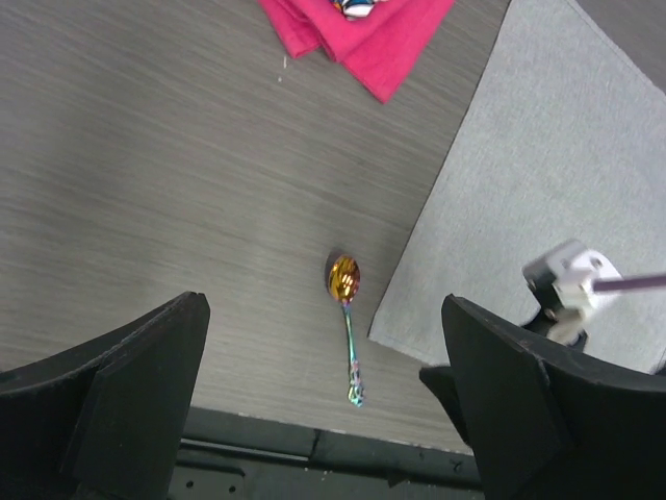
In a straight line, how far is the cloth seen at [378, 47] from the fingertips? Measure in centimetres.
34.7 centimeters
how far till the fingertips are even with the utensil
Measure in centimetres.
15.6 centimeters
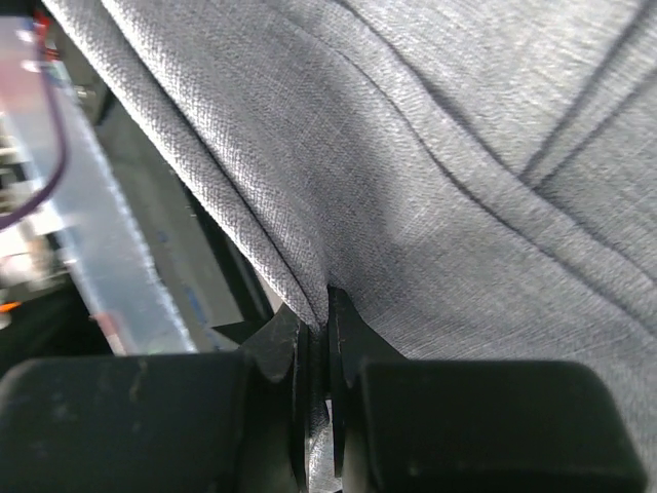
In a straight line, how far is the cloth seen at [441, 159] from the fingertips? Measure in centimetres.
7.0 centimeters
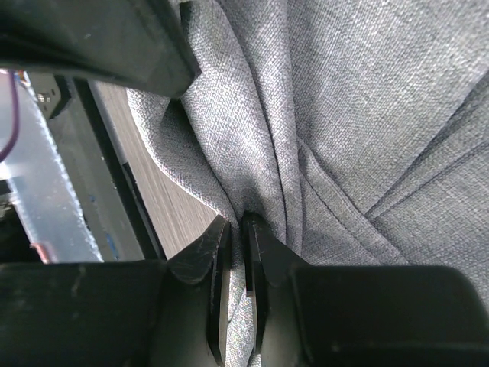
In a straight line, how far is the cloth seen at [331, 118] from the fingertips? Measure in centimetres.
6.6 centimeters
